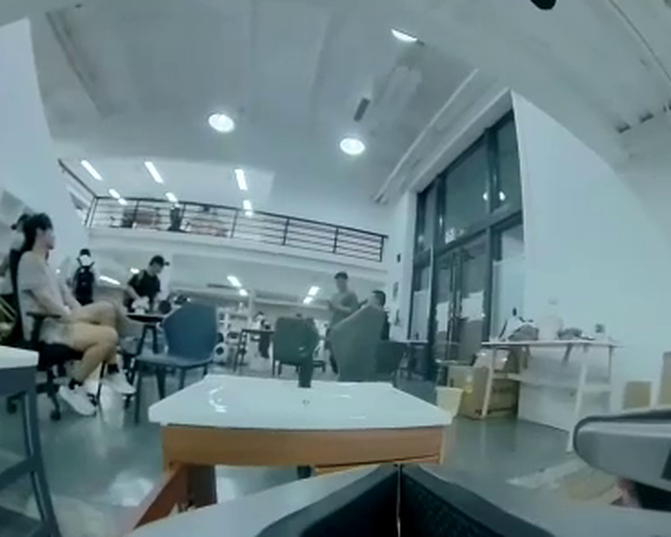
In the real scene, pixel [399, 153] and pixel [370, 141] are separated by 0.74 meters, point to point.
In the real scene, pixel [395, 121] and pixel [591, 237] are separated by 4.54 meters, point to point.
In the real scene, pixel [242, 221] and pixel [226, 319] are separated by 2.27 meters, point to point.
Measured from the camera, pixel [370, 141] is 6.11 meters away.
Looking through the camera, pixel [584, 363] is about 1.24 meters away.
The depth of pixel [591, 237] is 1.93 meters.
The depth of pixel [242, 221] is 6.42 meters.
